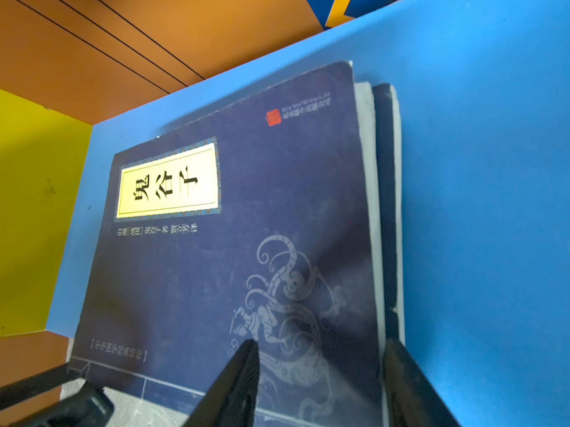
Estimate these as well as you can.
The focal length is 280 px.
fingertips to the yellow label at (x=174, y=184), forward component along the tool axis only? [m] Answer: Roughly 0.082 m
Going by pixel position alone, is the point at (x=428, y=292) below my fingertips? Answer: No
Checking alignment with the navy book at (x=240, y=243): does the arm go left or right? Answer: Left
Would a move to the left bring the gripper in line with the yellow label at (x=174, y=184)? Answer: Yes
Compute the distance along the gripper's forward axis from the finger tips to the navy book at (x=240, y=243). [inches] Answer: Roughly 1.7 in
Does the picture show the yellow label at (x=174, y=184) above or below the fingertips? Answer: Above
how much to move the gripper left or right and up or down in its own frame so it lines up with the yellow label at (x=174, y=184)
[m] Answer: 0.080 m left / 0.023 m up
